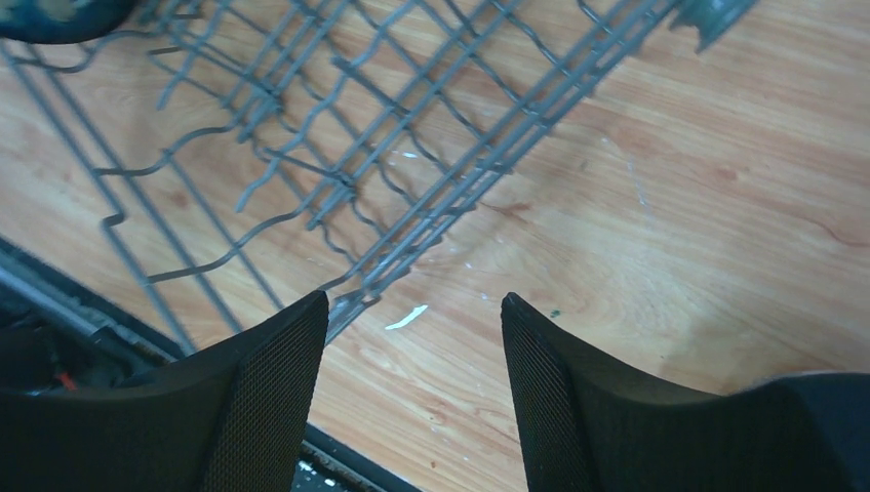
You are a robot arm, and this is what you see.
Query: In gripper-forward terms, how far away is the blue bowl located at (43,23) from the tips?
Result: 20.6 cm
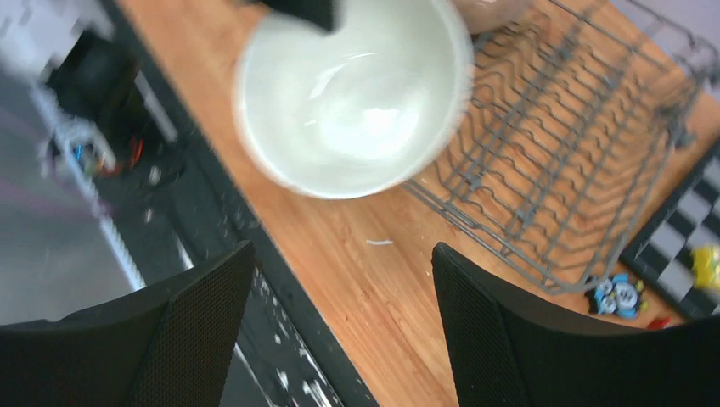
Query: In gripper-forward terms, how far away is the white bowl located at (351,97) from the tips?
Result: 17.3 cm
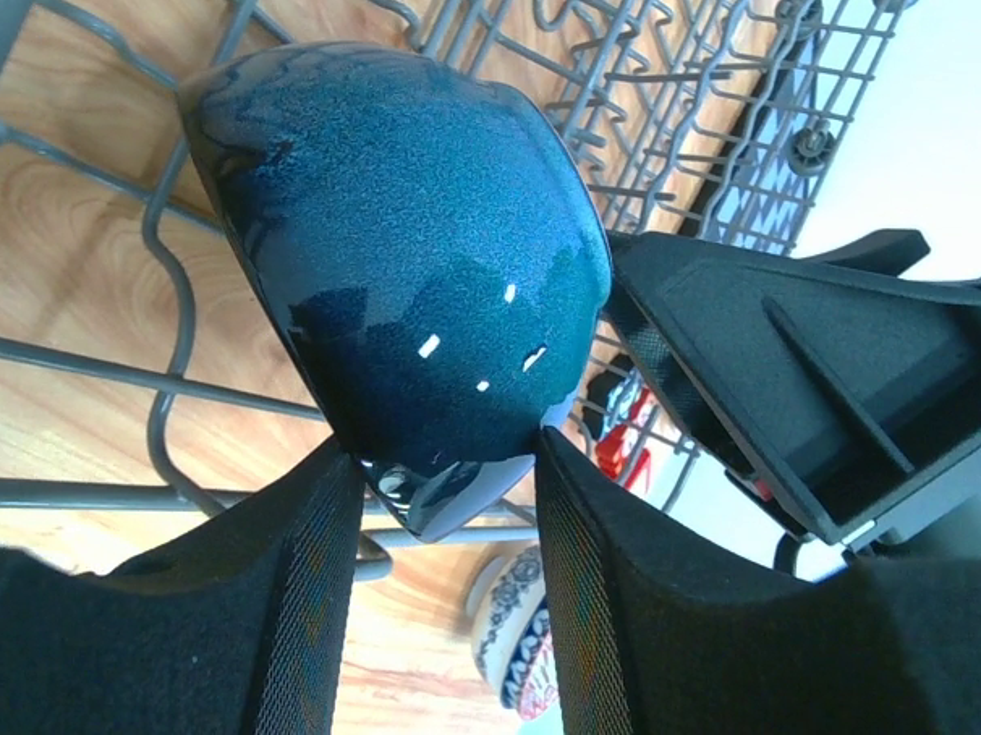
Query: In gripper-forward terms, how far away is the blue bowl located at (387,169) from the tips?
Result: 1.5 cm
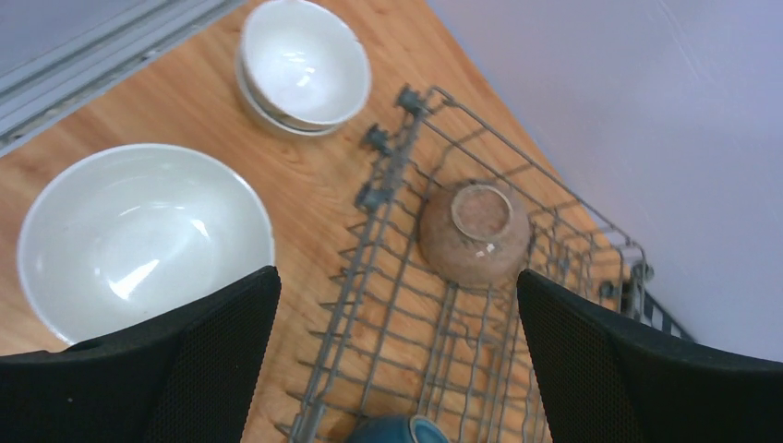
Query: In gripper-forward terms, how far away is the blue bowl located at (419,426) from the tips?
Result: 0.8 cm
